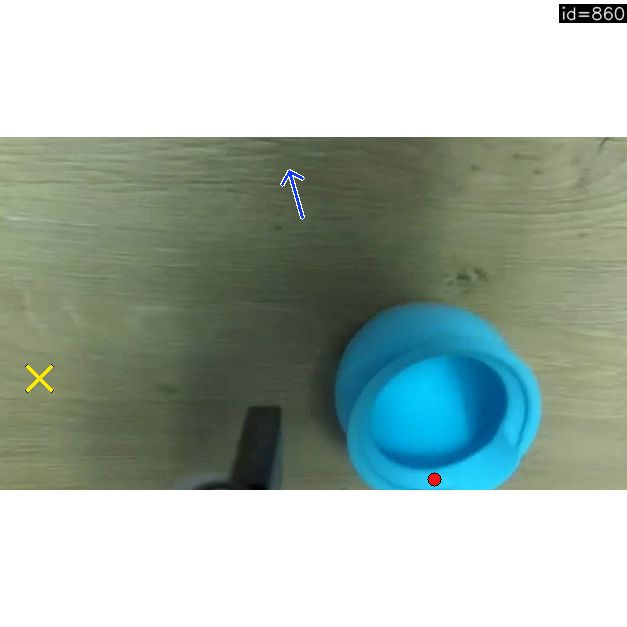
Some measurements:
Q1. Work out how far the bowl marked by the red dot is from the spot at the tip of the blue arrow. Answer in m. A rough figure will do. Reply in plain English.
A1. Around 0.18 meters, point to point.

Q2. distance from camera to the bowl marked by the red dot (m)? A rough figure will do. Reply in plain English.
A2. It's about 0.36 meters away.

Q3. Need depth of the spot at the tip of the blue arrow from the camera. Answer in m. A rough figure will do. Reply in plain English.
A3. About 0.34 meters.

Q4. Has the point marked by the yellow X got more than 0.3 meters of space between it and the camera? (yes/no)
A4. Yes.

